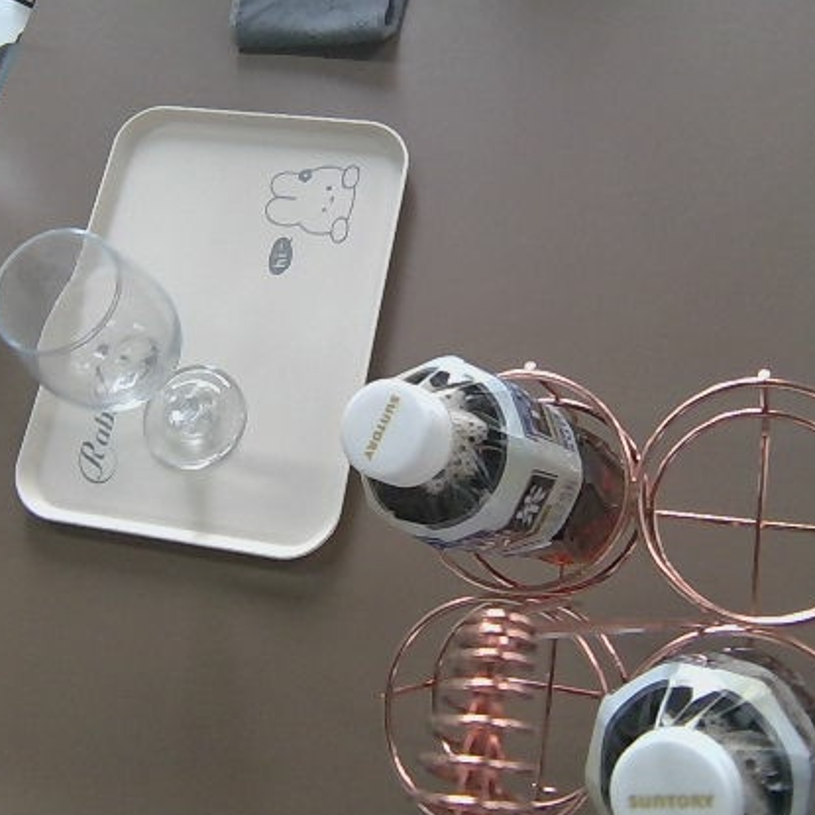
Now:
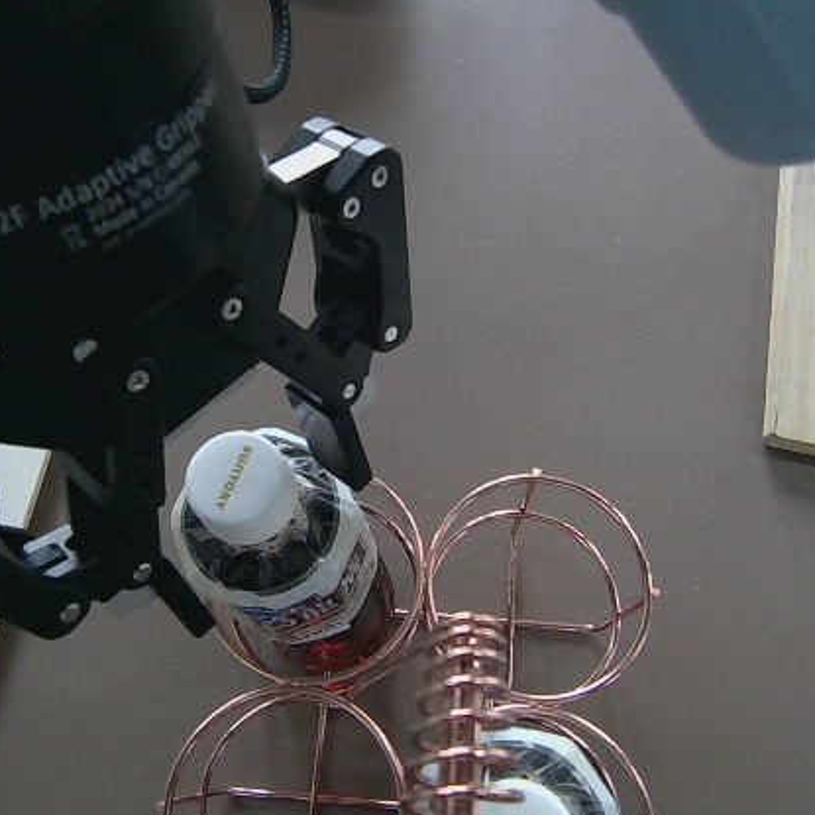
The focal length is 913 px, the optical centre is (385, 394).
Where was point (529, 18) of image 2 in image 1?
out of view
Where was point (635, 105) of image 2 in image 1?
out of view
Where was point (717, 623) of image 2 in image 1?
out of view
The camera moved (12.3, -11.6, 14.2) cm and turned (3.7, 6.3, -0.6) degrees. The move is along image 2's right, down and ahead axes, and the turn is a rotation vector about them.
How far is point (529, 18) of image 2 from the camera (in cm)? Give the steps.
In image 1: out of view, so can't triangulate
Estimated depth ~ 59.6 cm
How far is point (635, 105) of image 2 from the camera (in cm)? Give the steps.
In image 1: out of view, so can't triangulate
Estimated depth ~ 56.8 cm
